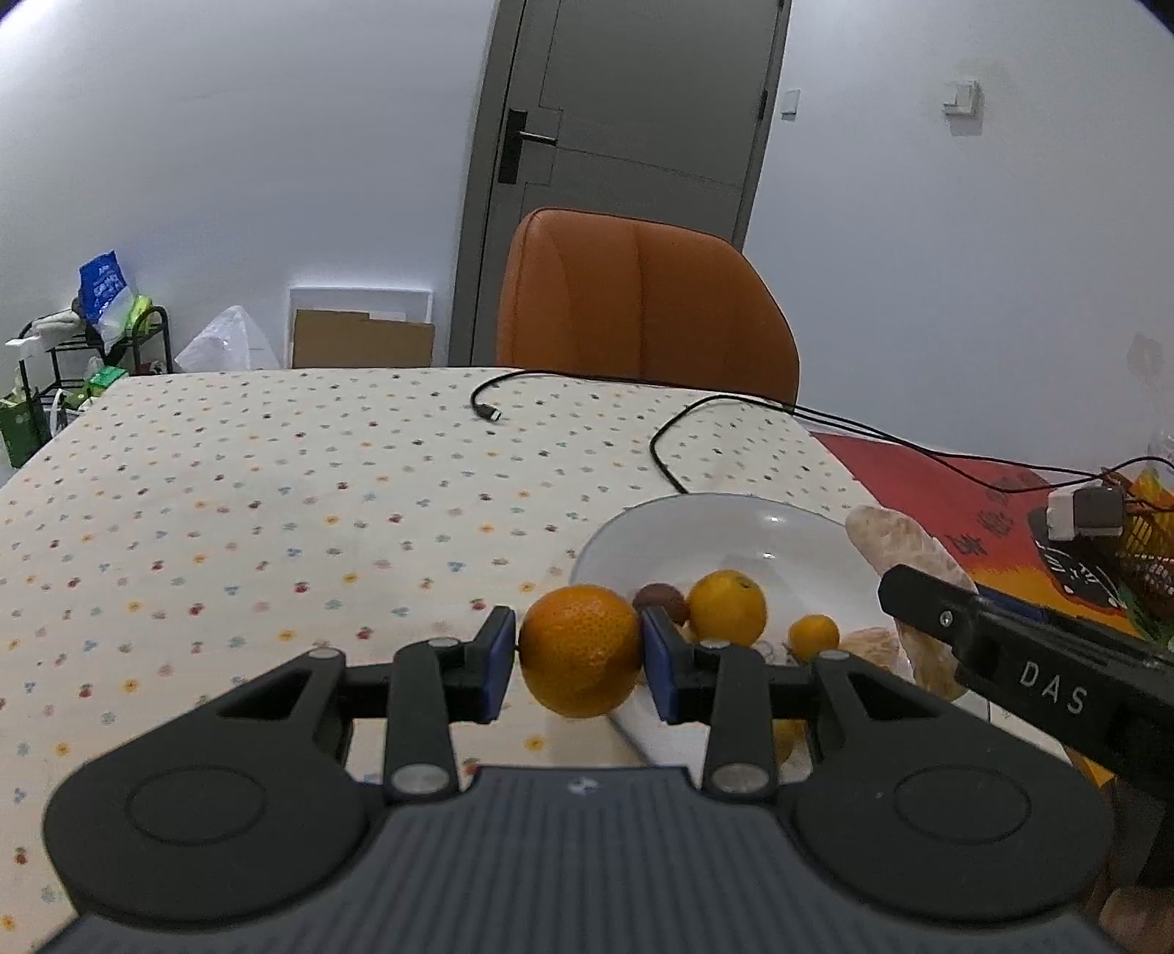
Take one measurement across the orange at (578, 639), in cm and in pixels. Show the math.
Physical size ≈ 3.6 cm
Endpoints: (571, 585), (589, 717)
Size in pixels = √((589 − 571)² + (717 − 585)²) = 133 px
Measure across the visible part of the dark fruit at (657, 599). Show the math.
Physical size ≈ 2.4 cm
Endpoints: (637, 592), (688, 610)
Size in pixels = √((688 − 637)² + (610 − 592)²) = 54 px
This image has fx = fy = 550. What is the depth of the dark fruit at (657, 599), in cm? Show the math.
Distance from the camera = focal length × physical size ÷ size in pixels = 550 × 2.4 ÷ 54 = 24.4 cm
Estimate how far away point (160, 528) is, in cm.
25.2
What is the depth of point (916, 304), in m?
0.942
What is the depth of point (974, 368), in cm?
80.2
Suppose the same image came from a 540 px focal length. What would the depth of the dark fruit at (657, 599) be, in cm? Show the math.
Distance from the camera = focal length × physical size ÷ size in pixels = 540 × 2.4 ÷ 54 = 24.0 cm
